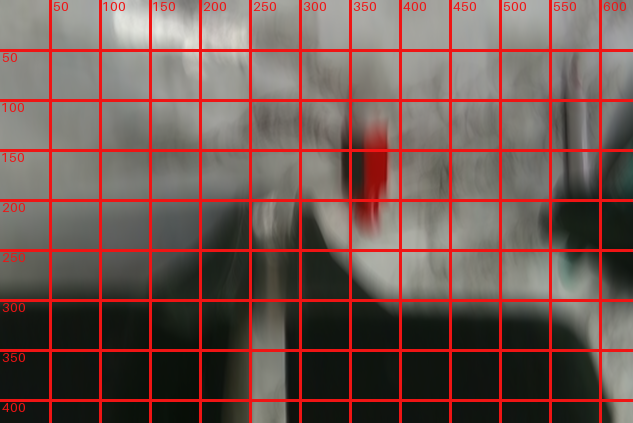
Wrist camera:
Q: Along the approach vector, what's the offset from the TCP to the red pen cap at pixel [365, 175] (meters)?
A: 0.017
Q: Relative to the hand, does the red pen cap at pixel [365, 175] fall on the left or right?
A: right
